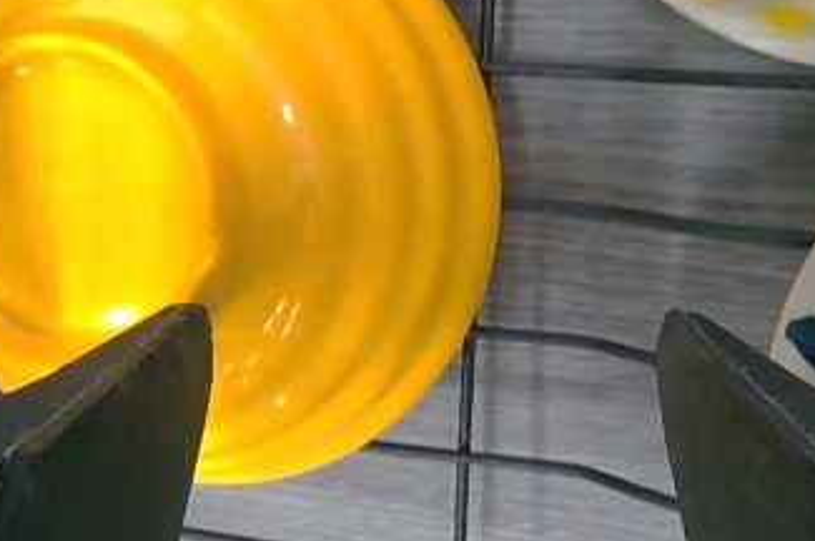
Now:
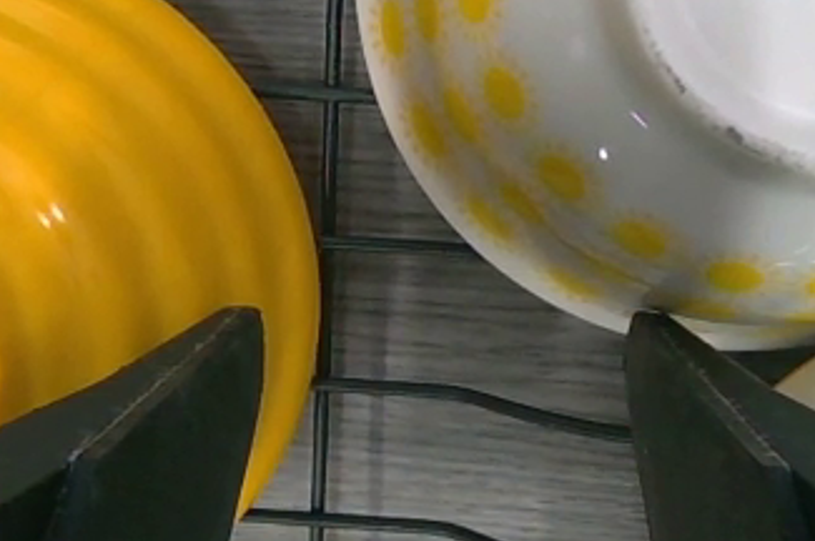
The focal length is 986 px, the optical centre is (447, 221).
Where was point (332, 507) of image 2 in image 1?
[495, 322]
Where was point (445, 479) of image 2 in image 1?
[599, 298]
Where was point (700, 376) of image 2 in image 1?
on the gripper
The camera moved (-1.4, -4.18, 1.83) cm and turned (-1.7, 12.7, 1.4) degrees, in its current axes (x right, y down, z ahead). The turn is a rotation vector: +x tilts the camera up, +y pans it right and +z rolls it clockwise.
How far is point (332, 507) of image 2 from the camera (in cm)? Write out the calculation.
In image 1: (495, 322)
Lens distortion: small
Without the rotation = (495, 322) rotated by (1.7, -12.7, -1.4) degrees = (277, 295)
Parallax in y = 295 - 507 = -212 px
Pixels from centre = 295 - 221 = 74 px
Depth = (focal length × move down - pixels from centre × move ahead) / parallax = (986 × (-4.18) - 74 × 1.83) / (-212) = (-4121.48 - 135.42) / (-212) = -4256.9 / (-212) = 20.1 cm
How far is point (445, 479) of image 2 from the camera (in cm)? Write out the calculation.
In image 1: (599, 298)
Lens distortion: small
Without the rotation = (599, 298) rotated by (1.7, -12.7, -1.4) degrees = (381, 267)
Parallax in y = 267 - 479 = -212 px
Pixels from centre = 267 - 221 = 46 px
Depth = (focal length × move down - pixels from centre × move ahead) / parallax = (986 × (-4.18) - 46 × 1.83) / (-212) = (-4121.48 - 84.18) / (-212) = -4205.66 / (-212) = 19.8 cm
